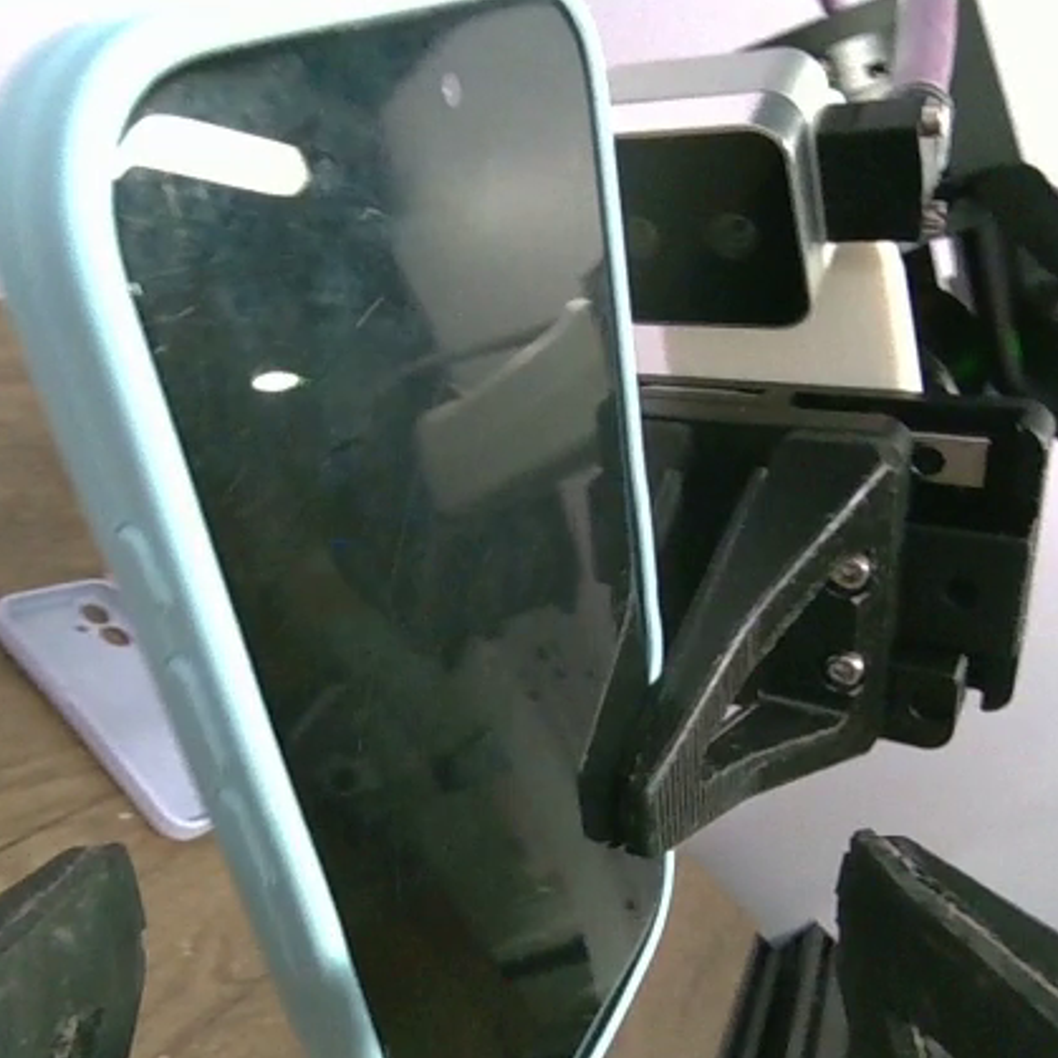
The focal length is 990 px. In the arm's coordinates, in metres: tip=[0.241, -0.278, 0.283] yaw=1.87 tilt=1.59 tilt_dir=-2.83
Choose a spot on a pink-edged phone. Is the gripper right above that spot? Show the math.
Pink-edged phone: pixel (71, 640)
Spot straight below the gripper: (404, 994)
Error right in the picture: about -0.073 m
Error up in the picture: about 0.361 m
Picture right, in the arm's axes = (cos(yaw), sin(yaw)) = (cos(1.87), sin(1.87)) = (-0.295, 0.956)
Picture up, in the arm's axes = (-sin(yaw), cos(yaw)) = (-0.956, -0.295)
Move = error right * picture right + error up * picture up = -0.073 * (-0.295, 0.956) + 0.361 * (-0.956, -0.295) = (-0.324, -0.176) m
Goal = tip + move = (0.241, -0.278) + (-0.324, -0.176) = (-0.083, -0.454) m
Distance to move = sqrt((-0.324)^2 + (-0.176)^2) = 0.369 m
Lined up (within 0.02 m)? 0.369 >= 0.02, so no
